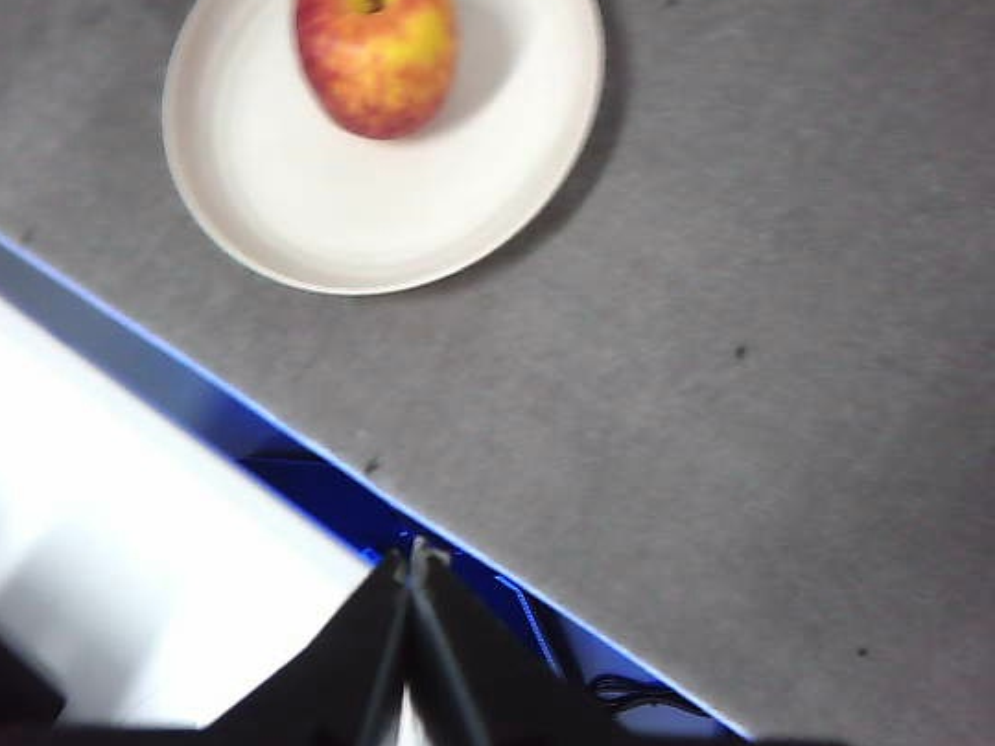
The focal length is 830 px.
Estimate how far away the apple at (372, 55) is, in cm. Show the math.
True size ≈ 6.5 cm
Edge pixels: (299, 55), (456, 55)
Size in the image = 456 - 299 = 157 px
Depth = focal length * true size / size in the image = 830 * 6.5 / 157 = 34.4 cm
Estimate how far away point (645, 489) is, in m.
0.344
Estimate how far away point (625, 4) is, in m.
0.382
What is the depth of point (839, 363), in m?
0.336
